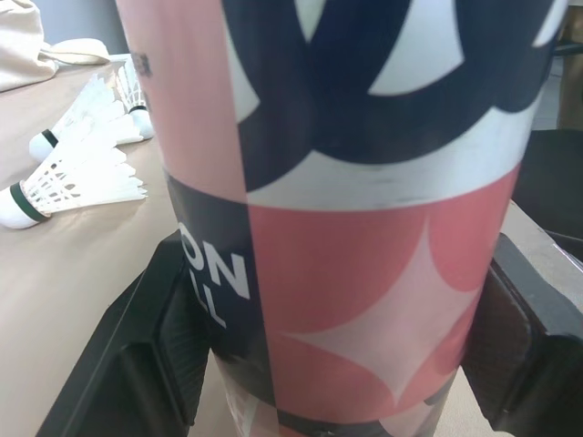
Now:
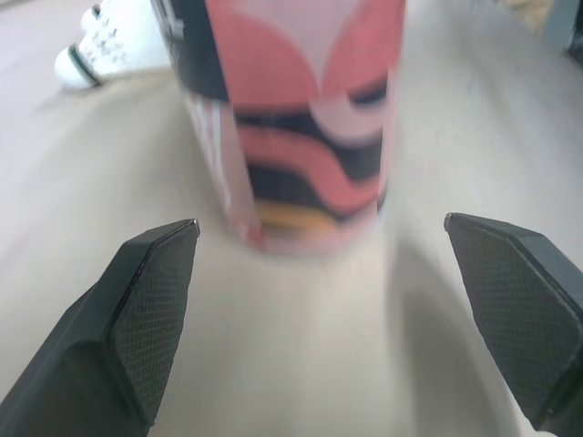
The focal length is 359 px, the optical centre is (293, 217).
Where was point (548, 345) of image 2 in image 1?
on the gripper
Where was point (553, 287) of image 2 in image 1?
on the gripper
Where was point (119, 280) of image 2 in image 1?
on the gripper
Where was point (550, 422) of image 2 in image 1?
on the gripper
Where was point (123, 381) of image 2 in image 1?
on the gripper
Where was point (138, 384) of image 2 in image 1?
on the gripper
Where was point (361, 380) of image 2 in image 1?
out of view
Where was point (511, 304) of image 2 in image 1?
on the gripper
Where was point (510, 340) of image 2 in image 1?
on the gripper
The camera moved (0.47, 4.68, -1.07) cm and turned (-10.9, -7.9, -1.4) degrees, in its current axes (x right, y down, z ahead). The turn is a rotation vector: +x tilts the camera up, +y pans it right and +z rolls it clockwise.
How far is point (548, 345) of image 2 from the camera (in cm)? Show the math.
In image 1: it moves with the camera, so can't triangulate
Estimated depth ≈ 6.1 cm
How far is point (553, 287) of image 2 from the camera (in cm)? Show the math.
In image 1: it moves with the camera, so can't triangulate
Estimated depth ≈ 6.1 cm
